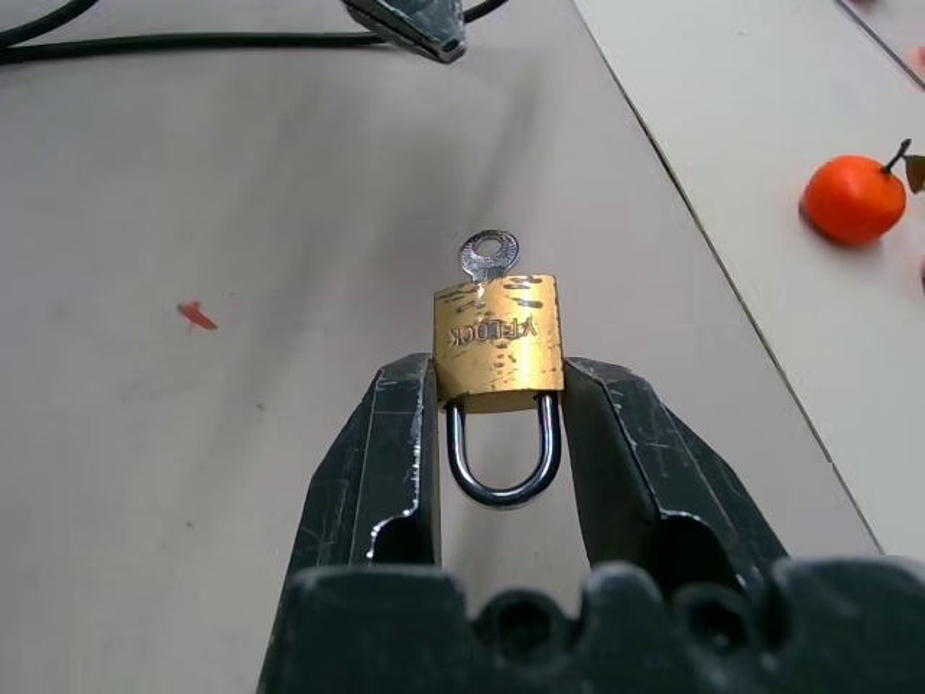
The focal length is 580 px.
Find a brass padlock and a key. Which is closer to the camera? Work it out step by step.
Brass padlock: at (497, 334), depth ~ 9.9 cm
Key: at (492, 255), depth ~ 12.0 cm
Compare the depths: 9.9 < 12.0
Answer: brass padlock
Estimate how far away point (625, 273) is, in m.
0.221
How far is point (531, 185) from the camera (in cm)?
23.5
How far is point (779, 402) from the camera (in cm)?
20.5
